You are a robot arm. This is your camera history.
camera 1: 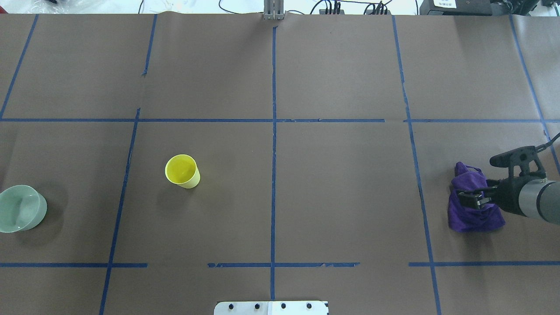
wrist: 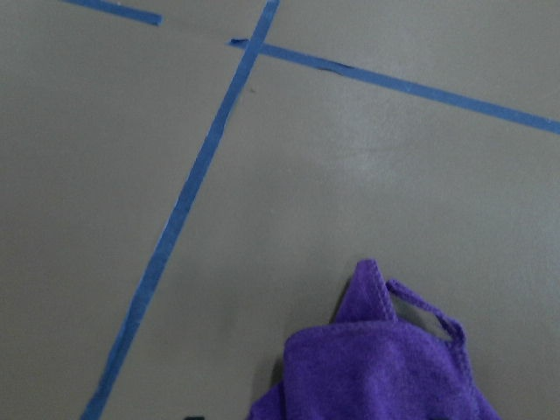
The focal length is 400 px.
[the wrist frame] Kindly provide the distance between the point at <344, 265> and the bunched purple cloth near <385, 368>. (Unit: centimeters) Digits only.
6.5
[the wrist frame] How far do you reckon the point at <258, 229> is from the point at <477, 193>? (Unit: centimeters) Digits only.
13.9
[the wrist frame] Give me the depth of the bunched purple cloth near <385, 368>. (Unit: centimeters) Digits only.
18.3
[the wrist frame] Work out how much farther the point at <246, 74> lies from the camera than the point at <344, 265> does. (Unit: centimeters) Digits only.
4.5
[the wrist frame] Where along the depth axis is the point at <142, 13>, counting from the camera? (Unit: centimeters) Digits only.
29.5
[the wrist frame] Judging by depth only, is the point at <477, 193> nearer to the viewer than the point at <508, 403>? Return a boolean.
false
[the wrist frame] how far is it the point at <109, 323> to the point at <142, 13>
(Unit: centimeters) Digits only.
21.9
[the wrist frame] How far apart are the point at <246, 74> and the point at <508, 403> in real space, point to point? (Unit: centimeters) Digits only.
25.1
